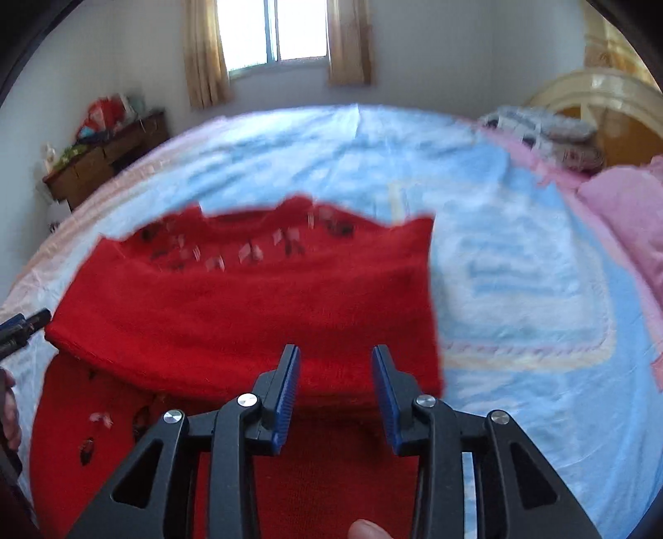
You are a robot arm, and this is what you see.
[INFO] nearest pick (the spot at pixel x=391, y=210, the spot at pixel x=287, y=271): The spot at pixel x=287, y=271
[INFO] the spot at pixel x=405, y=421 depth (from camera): 0.07m
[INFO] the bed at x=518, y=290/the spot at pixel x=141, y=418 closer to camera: The spot at pixel x=141, y=418
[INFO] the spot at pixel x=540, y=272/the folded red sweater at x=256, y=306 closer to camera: The folded red sweater at x=256, y=306
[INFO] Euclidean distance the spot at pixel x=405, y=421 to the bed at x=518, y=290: 0.20m
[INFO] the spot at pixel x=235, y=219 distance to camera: 0.26m
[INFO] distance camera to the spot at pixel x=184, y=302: 0.18m
